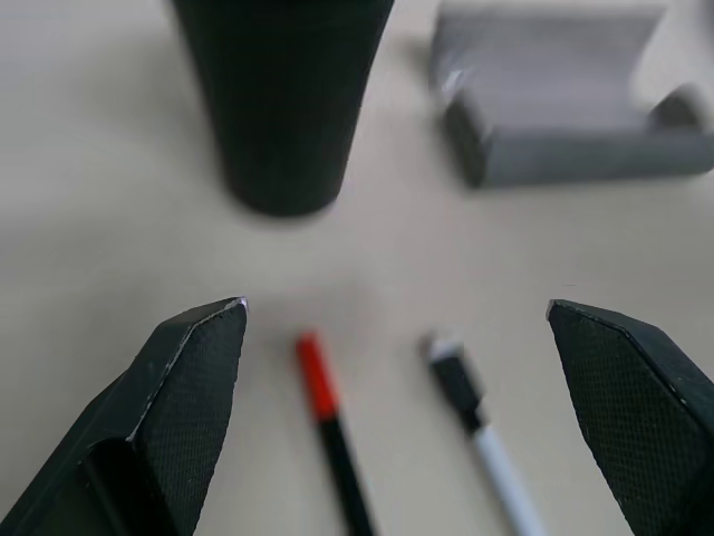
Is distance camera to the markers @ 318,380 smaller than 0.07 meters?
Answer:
No.
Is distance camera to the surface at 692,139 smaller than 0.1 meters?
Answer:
No.
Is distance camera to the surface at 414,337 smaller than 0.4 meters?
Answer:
Yes.
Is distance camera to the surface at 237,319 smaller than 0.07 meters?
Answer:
No.
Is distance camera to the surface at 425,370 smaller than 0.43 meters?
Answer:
Yes.
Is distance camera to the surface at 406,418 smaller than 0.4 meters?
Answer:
Yes.
